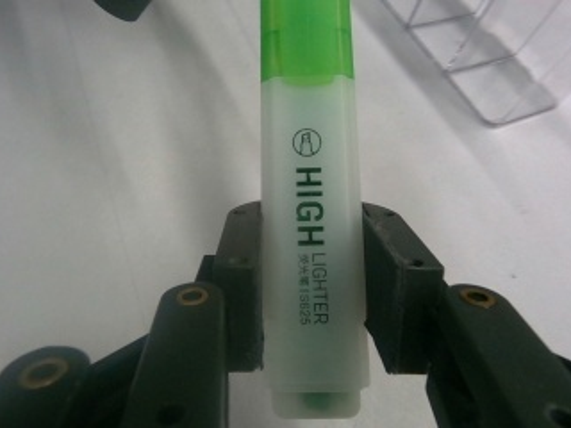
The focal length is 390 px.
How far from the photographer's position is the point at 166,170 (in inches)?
6.78

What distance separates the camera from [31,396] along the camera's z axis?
0.051 meters

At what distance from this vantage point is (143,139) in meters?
0.178

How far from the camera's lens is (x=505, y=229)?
185 mm

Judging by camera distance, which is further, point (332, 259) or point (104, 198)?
point (104, 198)

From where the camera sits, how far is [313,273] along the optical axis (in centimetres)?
8.0

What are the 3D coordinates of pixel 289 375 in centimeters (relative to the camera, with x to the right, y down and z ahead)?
(0.1, 3.4, 8.0)

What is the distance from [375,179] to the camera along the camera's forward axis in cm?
18.8

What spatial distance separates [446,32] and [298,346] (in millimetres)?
241

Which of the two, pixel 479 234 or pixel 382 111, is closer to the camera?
pixel 479 234

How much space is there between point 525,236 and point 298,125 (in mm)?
156

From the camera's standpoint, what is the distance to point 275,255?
0.080m

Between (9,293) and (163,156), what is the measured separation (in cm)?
8.1

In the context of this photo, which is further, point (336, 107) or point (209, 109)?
point (209, 109)

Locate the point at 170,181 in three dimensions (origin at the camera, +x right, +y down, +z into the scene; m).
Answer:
(-0.051, -0.015, 0.170)

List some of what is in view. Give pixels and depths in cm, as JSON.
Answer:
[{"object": "highlighter", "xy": [313, 214], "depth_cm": 7.9}]

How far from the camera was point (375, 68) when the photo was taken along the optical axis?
22.5 centimetres

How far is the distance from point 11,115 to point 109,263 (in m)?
0.090
